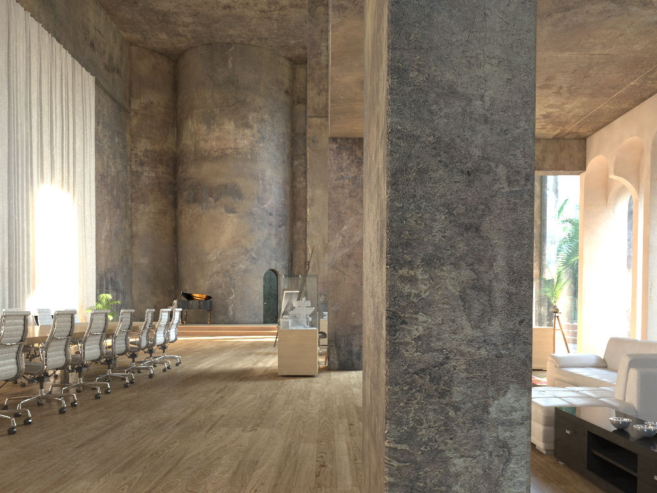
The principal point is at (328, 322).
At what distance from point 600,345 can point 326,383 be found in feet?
16.1

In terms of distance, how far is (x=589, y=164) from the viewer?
363 inches

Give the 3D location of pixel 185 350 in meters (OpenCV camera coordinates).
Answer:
(-3.40, 0.67, 13.44)

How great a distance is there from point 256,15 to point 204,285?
10.2m

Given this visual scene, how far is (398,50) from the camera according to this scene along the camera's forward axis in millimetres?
1682

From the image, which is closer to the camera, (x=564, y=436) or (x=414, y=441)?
(x=414, y=441)

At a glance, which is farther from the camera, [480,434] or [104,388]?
[104,388]

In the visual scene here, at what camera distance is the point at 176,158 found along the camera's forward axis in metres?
24.4

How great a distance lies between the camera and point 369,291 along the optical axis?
2349 millimetres

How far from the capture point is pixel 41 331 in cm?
668

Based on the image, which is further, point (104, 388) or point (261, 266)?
point (261, 266)

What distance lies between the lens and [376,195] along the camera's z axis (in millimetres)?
2028

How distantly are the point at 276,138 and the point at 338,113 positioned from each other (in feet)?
52.9

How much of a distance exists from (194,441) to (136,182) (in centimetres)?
2079

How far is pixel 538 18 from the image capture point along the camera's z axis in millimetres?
5435

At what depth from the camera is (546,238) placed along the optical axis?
26.1m

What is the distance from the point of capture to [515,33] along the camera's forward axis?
1682mm

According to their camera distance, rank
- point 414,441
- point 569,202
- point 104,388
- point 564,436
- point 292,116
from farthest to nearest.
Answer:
point 569,202 → point 292,116 → point 104,388 → point 564,436 → point 414,441

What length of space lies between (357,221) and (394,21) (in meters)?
7.72

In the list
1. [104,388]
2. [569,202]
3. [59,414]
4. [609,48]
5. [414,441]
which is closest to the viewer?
[414,441]

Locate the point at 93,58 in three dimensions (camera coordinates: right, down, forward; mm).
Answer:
(-7983, -9006, 19195)

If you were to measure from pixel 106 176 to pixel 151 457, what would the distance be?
61.3 feet

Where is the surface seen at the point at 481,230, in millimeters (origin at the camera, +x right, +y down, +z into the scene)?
(461, -279, 1698)
